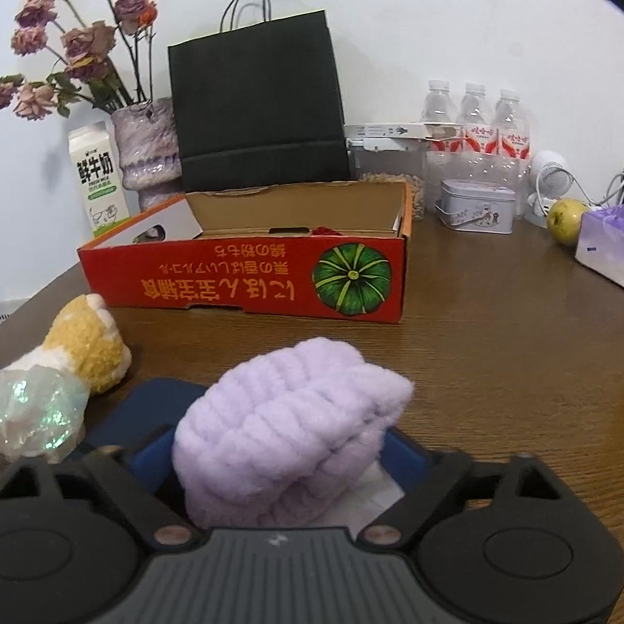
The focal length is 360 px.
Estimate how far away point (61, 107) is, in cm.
39.7
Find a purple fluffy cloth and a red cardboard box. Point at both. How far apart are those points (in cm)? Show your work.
Purple fluffy cloth: at (290, 425), depth ≈ 11.5 cm
Red cardboard box: at (258, 256), depth ≈ 26.5 cm
Offset in the image plane ≈ 9.6 cm
Depth offset = 26.5 - 11.5 = 15.0 cm
Straight-line distance = sqrt(offset in the image plane^2 + depth offset^2) = sqrt(9.6^2 + 15.0^2) = 17.8 cm
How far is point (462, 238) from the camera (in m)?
0.405
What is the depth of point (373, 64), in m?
0.427
